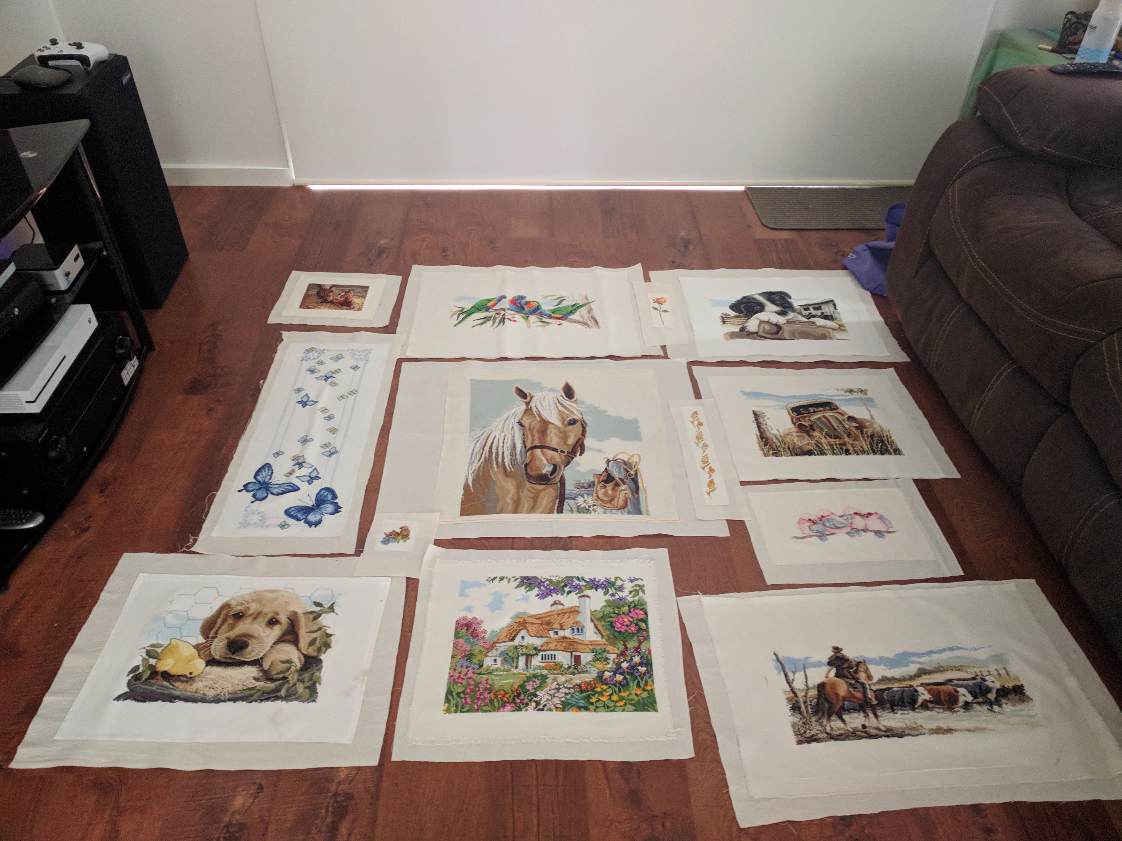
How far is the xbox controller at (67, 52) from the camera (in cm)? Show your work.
Endpoints: (36, 50), (107, 58)
Real size ~ 17.4 cm
Size in the image = sqrt((107 - 36)**2 + (58 - 50)**2) = 71 px
Focal length ~ 840 px
Distance from the camera = focal length * real size / size in the image = 840 * 17.4 / 71 = 205.9 cm
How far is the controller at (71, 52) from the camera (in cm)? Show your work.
Endpoints: (37, 50), (108, 57)
Real size ~ 17.5 cm
Size in the image = sqrt((108 - 37)**2 + (57 - 50)**2) = 71 px
Distance from the camera = focal length * real size / size in the image = 840 * 17.5 / 71 = 207.0 cm
